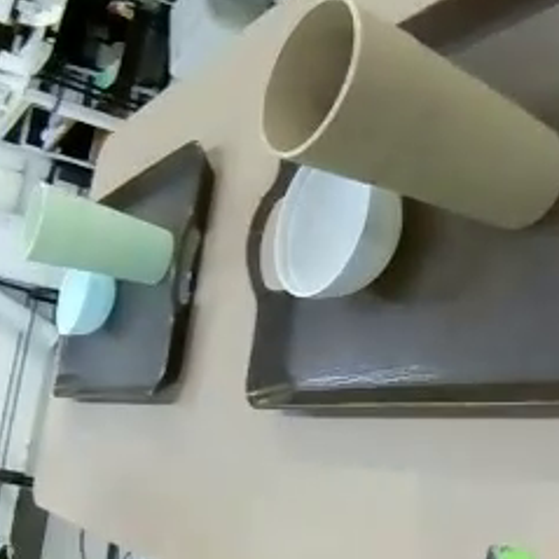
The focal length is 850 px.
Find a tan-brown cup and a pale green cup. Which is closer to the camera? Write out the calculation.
Tan-brown cup: at (363, 104), depth ≈ 37.2 cm
Pale green cup: at (73, 232), depth ≈ 87.5 cm
Comparison: 37.2 < 87.5
Closer to the camera: tan-brown cup
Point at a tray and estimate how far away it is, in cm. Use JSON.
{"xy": [550, 319], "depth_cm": 44.2}
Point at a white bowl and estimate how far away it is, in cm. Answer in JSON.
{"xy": [333, 214], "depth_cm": 61.5}
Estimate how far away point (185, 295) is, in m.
0.873
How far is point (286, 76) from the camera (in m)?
0.438
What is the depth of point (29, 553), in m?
4.147
